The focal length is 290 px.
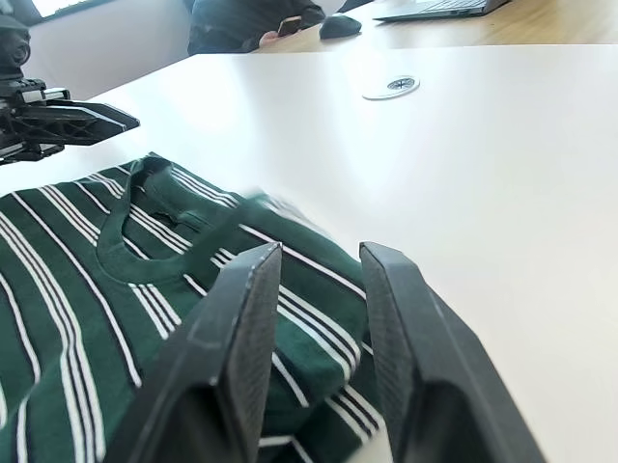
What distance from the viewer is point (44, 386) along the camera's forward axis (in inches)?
5.50

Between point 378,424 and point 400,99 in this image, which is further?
point 400,99

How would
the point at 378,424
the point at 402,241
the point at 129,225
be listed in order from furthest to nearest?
the point at 129,225, the point at 402,241, the point at 378,424

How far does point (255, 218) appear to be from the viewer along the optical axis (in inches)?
8.16

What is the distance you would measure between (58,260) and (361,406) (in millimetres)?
231

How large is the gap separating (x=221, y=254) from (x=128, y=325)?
63 millimetres

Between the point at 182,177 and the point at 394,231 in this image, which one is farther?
the point at 182,177

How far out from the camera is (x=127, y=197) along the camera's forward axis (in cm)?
25.5

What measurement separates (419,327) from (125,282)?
7.54 inches

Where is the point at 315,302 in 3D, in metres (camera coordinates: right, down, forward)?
(0.002, 0.028, 0.144)

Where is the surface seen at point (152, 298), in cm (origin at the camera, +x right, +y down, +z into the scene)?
(-9.6, 3.2, 17.7)

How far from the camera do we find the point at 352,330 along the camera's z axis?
5.11 inches

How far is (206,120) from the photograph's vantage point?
41.3cm

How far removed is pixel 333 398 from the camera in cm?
11.7

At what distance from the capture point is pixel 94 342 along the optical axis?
0.16m

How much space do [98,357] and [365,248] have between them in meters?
0.15

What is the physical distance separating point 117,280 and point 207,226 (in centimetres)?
6.6

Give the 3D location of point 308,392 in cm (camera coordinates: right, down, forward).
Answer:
(-0.1, 5.7, 11.4)

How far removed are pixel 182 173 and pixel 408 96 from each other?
237 millimetres

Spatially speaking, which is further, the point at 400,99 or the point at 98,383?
the point at 400,99

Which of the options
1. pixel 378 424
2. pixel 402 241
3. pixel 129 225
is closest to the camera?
pixel 378 424

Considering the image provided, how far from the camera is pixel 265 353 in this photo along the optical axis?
7.6 centimetres

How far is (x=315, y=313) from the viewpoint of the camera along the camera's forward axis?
0.462 ft
